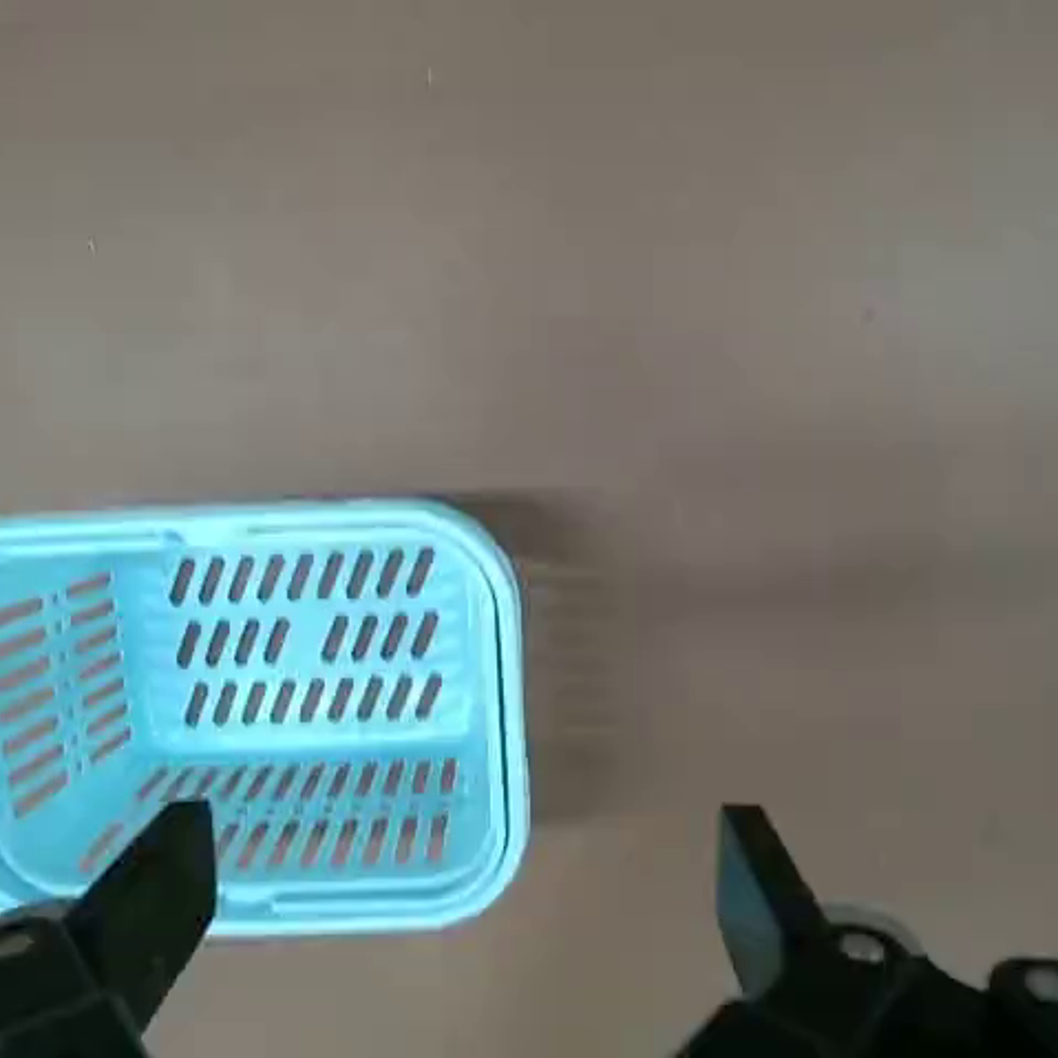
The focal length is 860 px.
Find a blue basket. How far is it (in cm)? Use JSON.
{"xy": [303, 665], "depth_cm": 63.4}
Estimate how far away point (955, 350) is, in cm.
58.8
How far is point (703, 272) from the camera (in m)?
0.584
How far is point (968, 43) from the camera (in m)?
0.556
